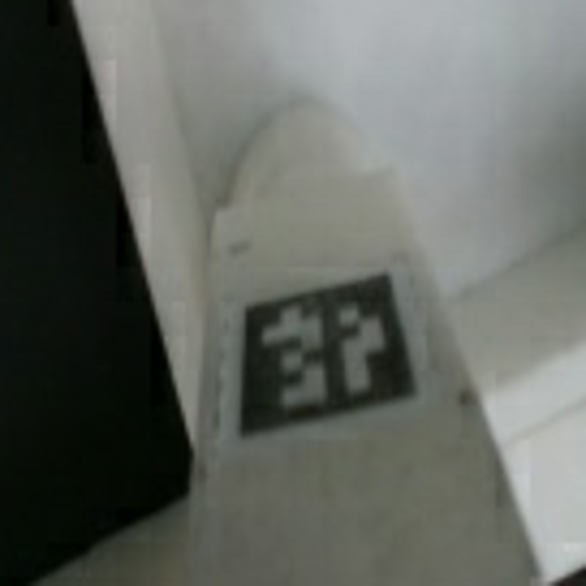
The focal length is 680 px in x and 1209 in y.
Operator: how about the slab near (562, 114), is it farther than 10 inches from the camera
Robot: no
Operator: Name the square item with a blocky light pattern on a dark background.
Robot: A fiducial marker tag
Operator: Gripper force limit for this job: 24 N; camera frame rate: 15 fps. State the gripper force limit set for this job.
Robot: 24 N
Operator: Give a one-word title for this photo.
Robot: Marker
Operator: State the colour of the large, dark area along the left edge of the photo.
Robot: Black
